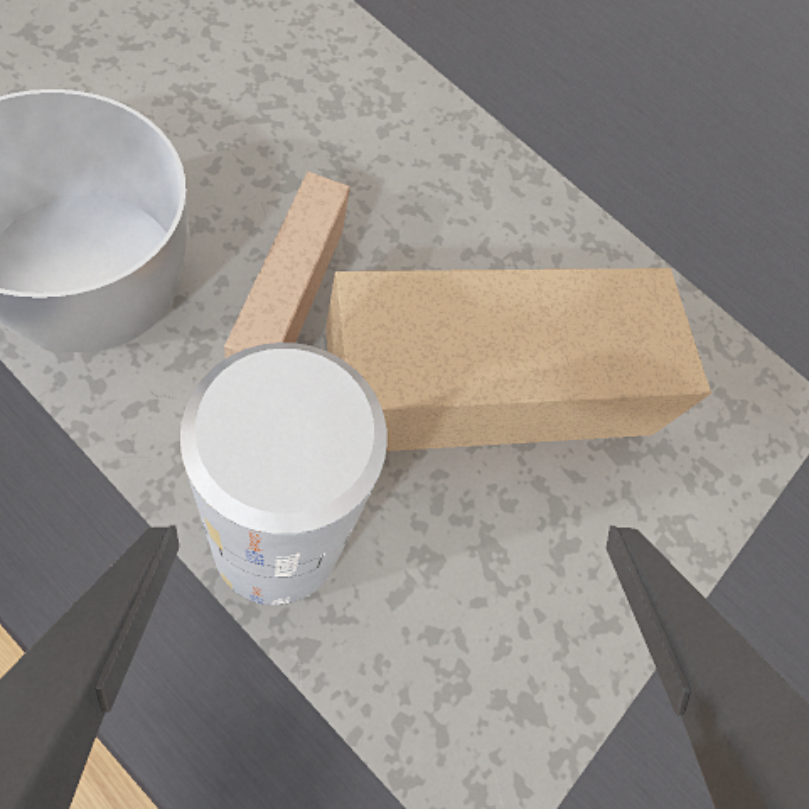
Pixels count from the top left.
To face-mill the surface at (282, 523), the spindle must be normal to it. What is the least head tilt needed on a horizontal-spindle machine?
45 deg

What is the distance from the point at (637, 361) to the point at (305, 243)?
6.2 inches

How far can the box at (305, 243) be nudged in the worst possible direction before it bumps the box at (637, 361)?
0.4 inches

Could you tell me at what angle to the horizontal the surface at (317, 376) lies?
0 deg

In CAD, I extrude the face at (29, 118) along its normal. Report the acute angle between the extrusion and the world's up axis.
86 deg

